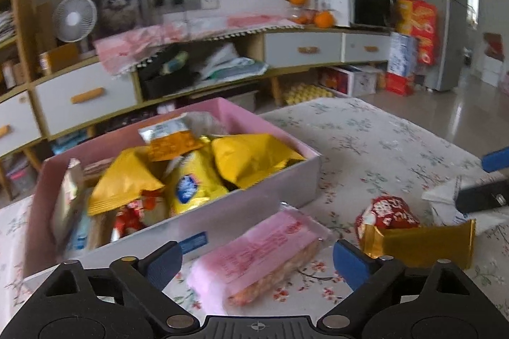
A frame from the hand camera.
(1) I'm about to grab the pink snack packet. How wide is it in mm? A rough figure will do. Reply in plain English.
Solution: Around 40 millimetres, I'd say.
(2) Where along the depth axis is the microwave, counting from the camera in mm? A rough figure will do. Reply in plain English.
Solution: It's about 1065 millimetres away.
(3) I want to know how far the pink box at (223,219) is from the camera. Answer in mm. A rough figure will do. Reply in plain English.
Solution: The depth is 184 millimetres.
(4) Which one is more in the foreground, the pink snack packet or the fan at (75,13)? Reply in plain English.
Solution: The pink snack packet is closer.
